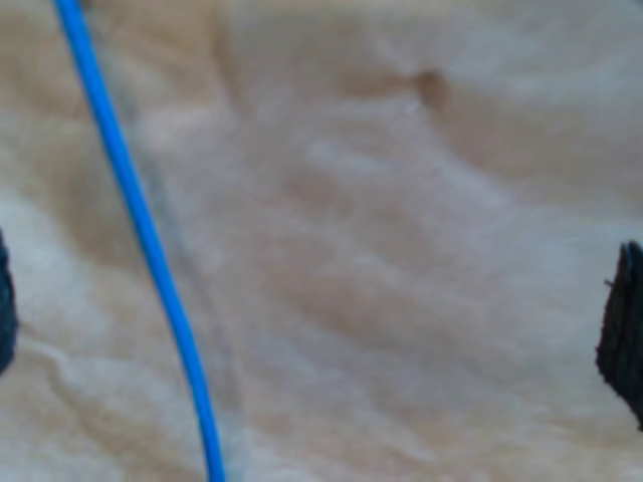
From the look of it, pixel (459, 355) is 0.258 m from the camera.
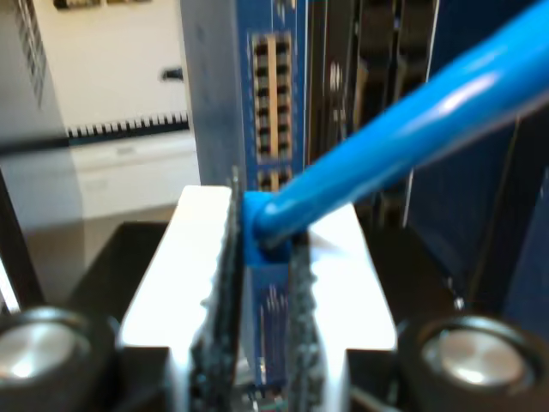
From the look of it, the blue network switch @ (210, 95) is 0.431 m from the camera.
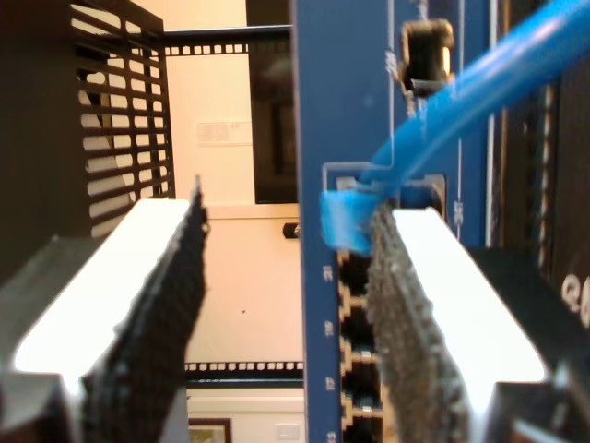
From the look of it, the blue switch panel @ (355, 120) is 0.127 m from the camera.
